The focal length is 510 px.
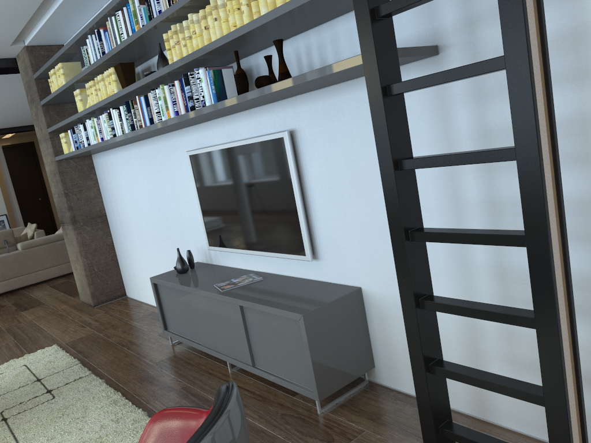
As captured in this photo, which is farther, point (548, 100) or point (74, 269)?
point (74, 269)

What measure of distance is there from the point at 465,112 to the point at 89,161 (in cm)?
489

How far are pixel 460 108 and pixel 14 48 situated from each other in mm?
5195

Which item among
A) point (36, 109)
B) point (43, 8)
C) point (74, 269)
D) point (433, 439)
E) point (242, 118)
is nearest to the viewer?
point (433, 439)

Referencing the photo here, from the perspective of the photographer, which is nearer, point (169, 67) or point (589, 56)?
point (589, 56)

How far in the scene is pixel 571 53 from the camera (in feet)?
5.91

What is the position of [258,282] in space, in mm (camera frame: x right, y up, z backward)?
(-247, -414, -3448)

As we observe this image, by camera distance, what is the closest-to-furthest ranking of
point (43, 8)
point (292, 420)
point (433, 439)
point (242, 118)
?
point (433, 439)
point (292, 420)
point (242, 118)
point (43, 8)

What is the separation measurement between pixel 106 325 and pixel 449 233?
4.36 m

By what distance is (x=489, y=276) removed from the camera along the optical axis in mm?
2279

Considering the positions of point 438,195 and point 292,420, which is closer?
point 438,195

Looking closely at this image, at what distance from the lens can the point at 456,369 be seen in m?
1.92

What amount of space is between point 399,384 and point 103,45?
3.35m

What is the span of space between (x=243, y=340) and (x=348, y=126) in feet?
4.98

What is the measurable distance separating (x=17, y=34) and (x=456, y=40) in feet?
15.2

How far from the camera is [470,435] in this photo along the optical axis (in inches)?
76.8

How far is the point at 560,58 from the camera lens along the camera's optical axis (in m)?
1.83

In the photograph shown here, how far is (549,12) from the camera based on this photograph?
182 cm

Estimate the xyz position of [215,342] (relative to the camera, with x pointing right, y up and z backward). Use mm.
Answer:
(-563, -851, -3602)

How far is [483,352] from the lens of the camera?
7.88 ft

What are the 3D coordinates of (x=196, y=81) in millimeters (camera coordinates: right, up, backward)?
(-603, 856, -3116)

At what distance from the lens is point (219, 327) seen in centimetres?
350

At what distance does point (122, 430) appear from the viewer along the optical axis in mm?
3025
